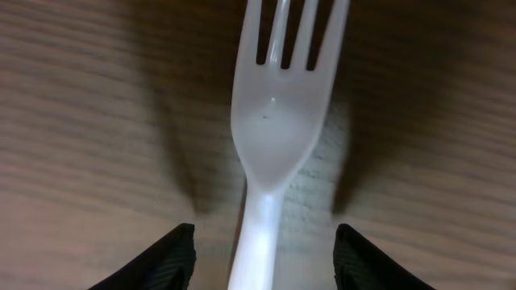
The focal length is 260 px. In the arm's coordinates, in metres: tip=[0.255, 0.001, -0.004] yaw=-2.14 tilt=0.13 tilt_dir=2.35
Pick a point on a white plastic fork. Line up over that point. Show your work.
White plastic fork: pixel (280, 96)
Spot straight below the gripper: (257, 230)
Offset right in the image ≈ 0.004 m
Offset up in the image ≈ 0.055 m
Image right, in the arm's axes = (cos(yaw), sin(yaw)) = (cos(-2.14), sin(-2.14)) = (-0.539, -0.842)
Image up, in the arm's axes = (-sin(yaw), cos(yaw)) = (0.842, -0.539)
Move = offset right * image right + offset up * image up = 0.004 * (-0.539, -0.842) + 0.055 * (0.842, -0.539) = (0.044, -0.033) m
Target = tip + move = (0.255, 0.001) + (0.044, -0.033) = (0.299, -0.032) m
Distance to move = sqrt(0.044^2 + (-0.033)^2) = 0.055 m
Lined up before the move (within 0.02 m)? 0.055 >= 0.02, so no
